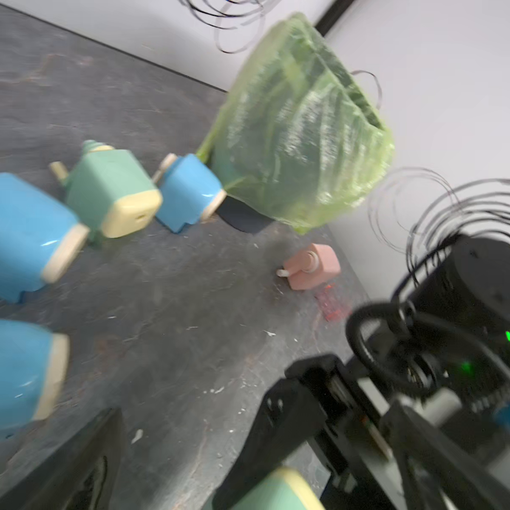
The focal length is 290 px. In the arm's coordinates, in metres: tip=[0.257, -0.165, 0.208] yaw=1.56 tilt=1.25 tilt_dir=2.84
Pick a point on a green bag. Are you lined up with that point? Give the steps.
Green bag: at (295, 149)
Spot straight below the gripper: (75, 464)
Offset right in the image ~ 0.082 m
Offset up in the image ~ 0.268 m
Image right, in the arm's axes = (cos(yaw), sin(yaw)) = (cos(1.56), sin(1.56)) = (0.011, 1.000)
Image up, in the arm's axes = (-sin(yaw), cos(yaw)) = (-1.000, 0.011)
Move = offset right * image right + offset up * image up = 0.082 * (0.011, 1.000) + 0.268 * (-1.000, 0.011) = (-0.267, 0.085) m
Goal = tip + move = (0.257, -0.165) + (-0.267, 0.085) = (-0.010, -0.080) m
Distance to move = sqrt((-0.267)**2 + 0.085**2) = 0.280 m
Lined up (within 0.02 m)? 0.280 >= 0.02, so no
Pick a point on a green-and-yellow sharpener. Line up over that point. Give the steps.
Green-and-yellow sharpener: at (114, 199)
Spot straight below the gripper: (75, 464)
Offset right in the image ~ -0.053 m, after correcting for the viewing angle (in raw pixels, the point is right of the landing spot)
Offset up in the image ~ 0.179 m
Image right, in the arm's axes = (cos(yaw), sin(yaw)) = (cos(1.56), sin(1.56)) = (0.011, 1.000)
Image up, in the arm's axes = (-sin(yaw), cos(yaw)) = (-1.000, 0.011)
Move = offset right * image right + offset up * image up = -0.053 * (0.011, 1.000) + 0.179 * (-1.000, 0.011) = (-0.180, -0.051) m
Goal = tip + move = (0.257, -0.165) + (-0.180, -0.051) = (0.077, -0.216) m
Distance to move = sqrt((-0.180)**2 + (-0.051)**2) = 0.187 m
Lined up already (within 0.02 m)? 0.187 >= 0.02, so no
